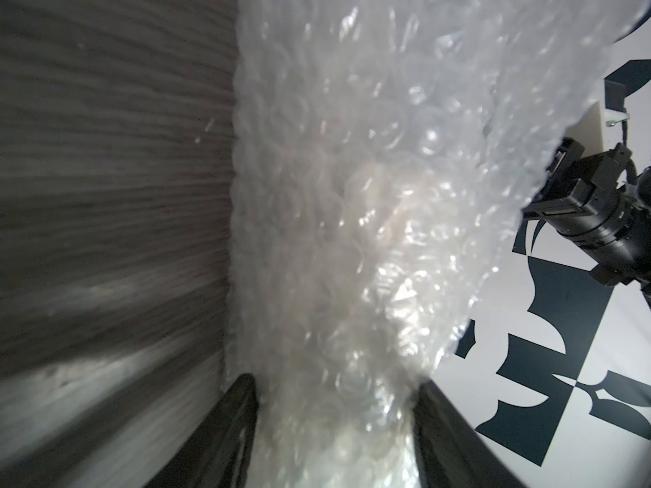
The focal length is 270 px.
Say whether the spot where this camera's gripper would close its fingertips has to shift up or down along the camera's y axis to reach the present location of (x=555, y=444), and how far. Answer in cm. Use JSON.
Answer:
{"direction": "down", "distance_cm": 34.8}

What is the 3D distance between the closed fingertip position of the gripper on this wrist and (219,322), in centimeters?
4.4

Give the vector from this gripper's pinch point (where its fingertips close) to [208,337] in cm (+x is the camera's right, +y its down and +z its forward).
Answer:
(-4.1, -1.7, 0.1)

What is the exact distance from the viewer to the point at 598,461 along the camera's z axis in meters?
0.556

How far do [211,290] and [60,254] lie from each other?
1.68 inches

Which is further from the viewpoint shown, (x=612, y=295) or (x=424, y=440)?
(x=612, y=295)

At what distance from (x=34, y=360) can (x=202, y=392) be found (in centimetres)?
5.4

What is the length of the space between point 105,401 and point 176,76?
8.0 centimetres

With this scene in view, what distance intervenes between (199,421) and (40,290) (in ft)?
0.238

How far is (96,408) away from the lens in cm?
7.1

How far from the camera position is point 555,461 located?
23.32 inches

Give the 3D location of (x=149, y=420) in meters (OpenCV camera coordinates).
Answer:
(-0.055, 0.051, 0.085)

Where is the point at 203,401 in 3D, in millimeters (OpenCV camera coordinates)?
(-46, 55, 103)

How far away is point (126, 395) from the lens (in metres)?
0.077

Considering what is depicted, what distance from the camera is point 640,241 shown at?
0.800 feet

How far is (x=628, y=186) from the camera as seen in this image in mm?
244

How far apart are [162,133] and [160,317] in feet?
0.158

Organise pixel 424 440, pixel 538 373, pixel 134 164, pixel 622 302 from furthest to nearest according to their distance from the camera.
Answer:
pixel 538 373 → pixel 622 302 → pixel 424 440 → pixel 134 164

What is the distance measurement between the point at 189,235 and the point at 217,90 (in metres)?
0.039

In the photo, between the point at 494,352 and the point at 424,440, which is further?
the point at 494,352

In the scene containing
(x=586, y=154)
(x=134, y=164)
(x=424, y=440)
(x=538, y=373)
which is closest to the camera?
(x=134, y=164)

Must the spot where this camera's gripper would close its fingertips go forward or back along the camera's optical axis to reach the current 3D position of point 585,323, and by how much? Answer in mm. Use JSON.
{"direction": "forward", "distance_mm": 425}

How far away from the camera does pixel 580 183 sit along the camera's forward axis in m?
0.218

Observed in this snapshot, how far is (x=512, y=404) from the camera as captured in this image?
61.6 cm

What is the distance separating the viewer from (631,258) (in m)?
0.254

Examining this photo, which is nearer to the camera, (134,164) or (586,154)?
(134,164)

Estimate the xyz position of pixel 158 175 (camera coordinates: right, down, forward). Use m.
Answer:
(-0.042, -0.016, 0.068)
